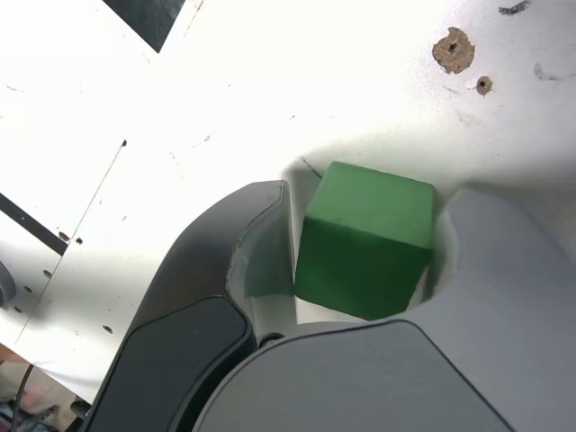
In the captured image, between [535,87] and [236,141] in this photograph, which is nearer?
[535,87]

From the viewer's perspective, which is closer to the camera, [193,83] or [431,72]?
[431,72]

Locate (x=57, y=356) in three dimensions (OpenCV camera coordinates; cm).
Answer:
(-25.6, 15.7, 39.0)

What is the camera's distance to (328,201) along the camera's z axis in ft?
0.383

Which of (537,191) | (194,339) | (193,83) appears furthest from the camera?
(193,83)

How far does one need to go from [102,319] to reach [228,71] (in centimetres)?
25.4

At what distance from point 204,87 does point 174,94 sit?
0.052 ft

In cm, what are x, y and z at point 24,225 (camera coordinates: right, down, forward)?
(-18.7, 0.6, 24.9)

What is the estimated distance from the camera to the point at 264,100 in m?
0.136

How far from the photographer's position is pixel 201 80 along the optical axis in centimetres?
14.0

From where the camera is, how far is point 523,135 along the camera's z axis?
0.113 m

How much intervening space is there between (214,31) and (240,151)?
0.156 ft

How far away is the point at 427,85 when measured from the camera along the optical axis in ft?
0.375

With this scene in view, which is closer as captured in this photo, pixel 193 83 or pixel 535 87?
pixel 535 87

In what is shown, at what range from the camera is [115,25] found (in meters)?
0.138

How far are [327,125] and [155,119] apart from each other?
79 millimetres

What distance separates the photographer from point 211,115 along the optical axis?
14.8 centimetres

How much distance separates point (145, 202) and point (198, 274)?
0.127 m

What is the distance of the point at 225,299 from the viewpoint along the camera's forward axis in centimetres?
7.4

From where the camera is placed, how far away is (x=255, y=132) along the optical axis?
0.478ft

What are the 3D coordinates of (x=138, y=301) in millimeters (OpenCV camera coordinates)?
(-108, 62, 258)

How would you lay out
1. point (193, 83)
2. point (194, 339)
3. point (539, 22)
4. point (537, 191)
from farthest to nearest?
point (193, 83), point (537, 191), point (539, 22), point (194, 339)

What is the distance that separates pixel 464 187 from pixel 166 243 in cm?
15.9
